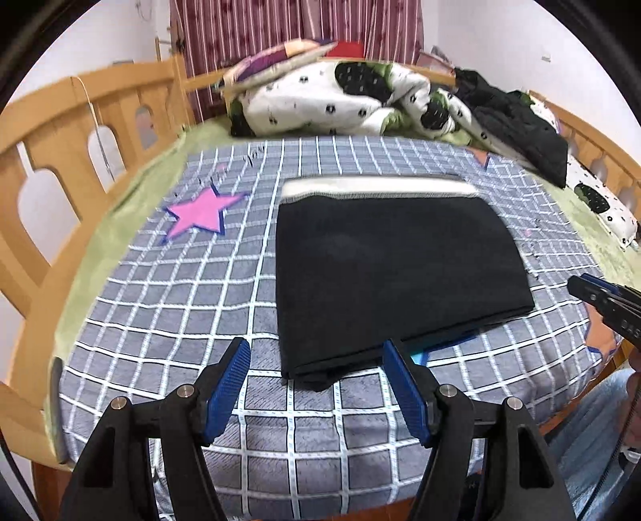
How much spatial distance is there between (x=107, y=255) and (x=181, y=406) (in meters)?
0.45

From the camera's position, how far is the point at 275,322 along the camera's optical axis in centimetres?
24.7

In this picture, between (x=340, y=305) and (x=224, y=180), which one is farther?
(x=224, y=180)

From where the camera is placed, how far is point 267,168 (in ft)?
1.63

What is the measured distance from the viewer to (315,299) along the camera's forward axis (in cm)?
22.9

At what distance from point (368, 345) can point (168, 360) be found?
19.7cm

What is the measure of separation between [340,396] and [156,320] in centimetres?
22.6

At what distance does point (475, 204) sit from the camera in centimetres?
30.4

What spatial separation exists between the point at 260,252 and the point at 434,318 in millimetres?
228

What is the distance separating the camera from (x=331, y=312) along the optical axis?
21.6cm

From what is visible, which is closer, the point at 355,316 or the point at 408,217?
the point at 355,316

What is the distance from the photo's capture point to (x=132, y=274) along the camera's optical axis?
297 millimetres

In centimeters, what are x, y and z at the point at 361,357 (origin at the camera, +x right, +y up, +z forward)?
(3.7, -6.4, 19.1)

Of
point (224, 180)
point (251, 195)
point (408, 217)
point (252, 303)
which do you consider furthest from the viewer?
point (224, 180)

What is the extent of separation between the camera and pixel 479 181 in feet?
1.55

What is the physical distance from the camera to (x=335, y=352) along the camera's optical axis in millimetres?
190

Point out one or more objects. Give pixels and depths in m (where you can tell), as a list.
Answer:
- striped maroon curtain (296, 32)
- cream waistband (380, 186): 0.333 m
- pink star (200, 212): 0.399 m

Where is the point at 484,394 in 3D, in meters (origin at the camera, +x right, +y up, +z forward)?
(0.161, -0.111, 0.177)
